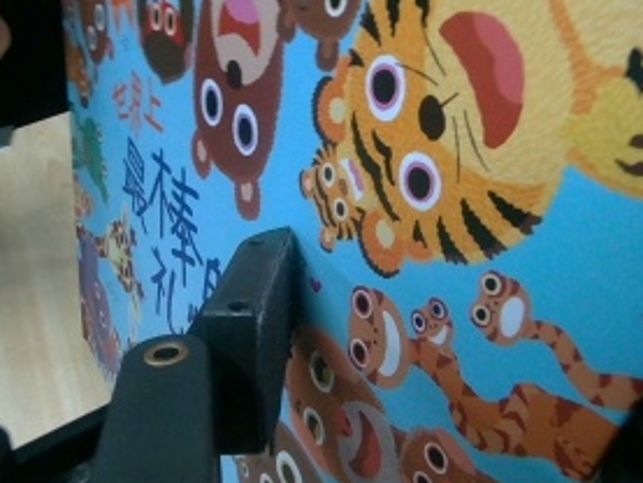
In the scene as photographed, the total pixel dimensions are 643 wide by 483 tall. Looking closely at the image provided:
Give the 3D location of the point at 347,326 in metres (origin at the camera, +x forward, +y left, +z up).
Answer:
(0.083, -0.004, -0.014)

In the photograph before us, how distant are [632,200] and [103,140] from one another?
207 millimetres

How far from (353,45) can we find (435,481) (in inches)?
2.52

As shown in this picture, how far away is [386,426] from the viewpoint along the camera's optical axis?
7.9 centimetres

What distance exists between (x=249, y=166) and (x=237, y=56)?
0.021 m

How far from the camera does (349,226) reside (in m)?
0.078

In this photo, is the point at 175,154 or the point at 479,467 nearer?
the point at 479,467

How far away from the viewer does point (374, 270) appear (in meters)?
0.075

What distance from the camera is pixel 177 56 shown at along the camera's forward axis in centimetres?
13.1

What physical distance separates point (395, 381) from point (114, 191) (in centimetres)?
16.9

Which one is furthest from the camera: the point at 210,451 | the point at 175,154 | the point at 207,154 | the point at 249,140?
the point at 175,154

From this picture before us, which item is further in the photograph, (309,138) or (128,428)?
(309,138)

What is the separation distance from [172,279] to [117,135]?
63 millimetres

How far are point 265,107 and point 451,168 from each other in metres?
0.044

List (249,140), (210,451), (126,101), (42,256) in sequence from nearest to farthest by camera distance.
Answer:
(210,451), (249,140), (126,101), (42,256)

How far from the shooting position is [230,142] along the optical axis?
107 millimetres

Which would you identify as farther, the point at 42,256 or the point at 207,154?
the point at 42,256

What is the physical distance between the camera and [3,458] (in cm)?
5.4

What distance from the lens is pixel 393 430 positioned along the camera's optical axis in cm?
7.8

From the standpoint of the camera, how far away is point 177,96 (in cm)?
13.7

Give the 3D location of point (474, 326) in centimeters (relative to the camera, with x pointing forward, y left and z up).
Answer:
(6.2, -1.9, -1.1)

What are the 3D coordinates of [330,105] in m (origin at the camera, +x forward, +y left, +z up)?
(0.078, -0.002, 0.021)

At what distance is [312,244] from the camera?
0.285 ft
